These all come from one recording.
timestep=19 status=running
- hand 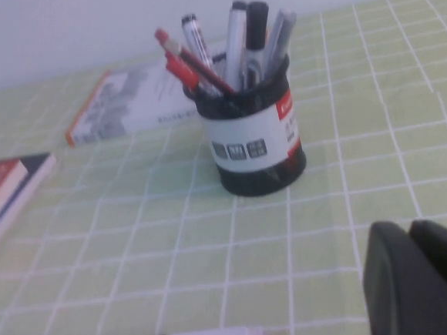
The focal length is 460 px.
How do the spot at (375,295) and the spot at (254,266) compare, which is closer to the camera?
The spot at (375,295)
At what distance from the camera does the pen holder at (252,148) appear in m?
0.381 meters
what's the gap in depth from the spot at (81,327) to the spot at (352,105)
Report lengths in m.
0.132 meters
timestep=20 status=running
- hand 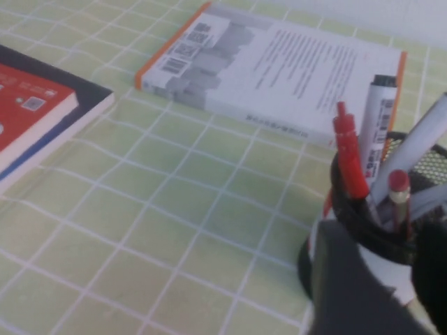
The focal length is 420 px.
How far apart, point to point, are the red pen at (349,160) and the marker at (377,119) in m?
0.039 meters
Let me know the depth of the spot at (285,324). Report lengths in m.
0.281 meters
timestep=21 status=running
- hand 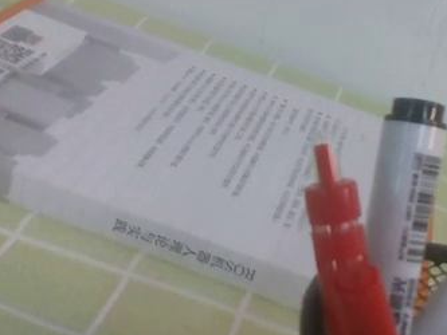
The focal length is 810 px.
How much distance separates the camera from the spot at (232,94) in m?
0.462 meters
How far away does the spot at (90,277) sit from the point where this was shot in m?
0.320 meters
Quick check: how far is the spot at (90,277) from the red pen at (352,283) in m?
0.179 meters
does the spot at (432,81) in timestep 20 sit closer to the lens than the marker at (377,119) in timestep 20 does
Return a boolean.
False
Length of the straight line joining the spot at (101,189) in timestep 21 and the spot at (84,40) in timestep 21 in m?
0.149 meters
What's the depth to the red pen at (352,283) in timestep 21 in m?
0.159 meters
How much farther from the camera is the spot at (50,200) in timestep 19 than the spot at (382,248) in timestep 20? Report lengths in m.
0.281 meters
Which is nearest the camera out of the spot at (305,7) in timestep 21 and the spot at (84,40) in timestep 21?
The spot at (84,40) in timestep 21
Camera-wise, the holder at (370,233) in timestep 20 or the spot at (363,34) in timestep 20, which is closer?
The holder at (370,233) in timestep 20
